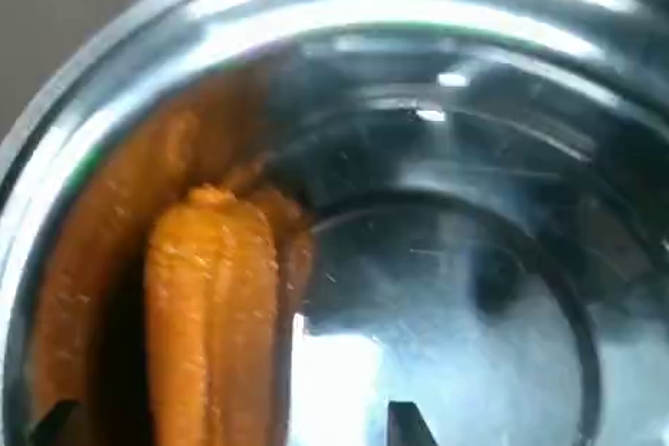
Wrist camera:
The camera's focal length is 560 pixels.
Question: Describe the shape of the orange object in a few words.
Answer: Long and rounded, with a small nub at the top

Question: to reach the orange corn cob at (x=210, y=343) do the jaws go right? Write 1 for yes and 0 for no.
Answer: 0

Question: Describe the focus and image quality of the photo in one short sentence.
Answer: The photo is soft and somewhat blurry, with bright glare in places.

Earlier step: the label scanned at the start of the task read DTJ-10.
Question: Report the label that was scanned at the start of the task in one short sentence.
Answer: The label scanned at the start of the task was DTJ-10.

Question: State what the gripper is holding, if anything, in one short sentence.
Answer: The gripper does not appear to be holding anything; its dark fingertips are apart at the bottom edge.

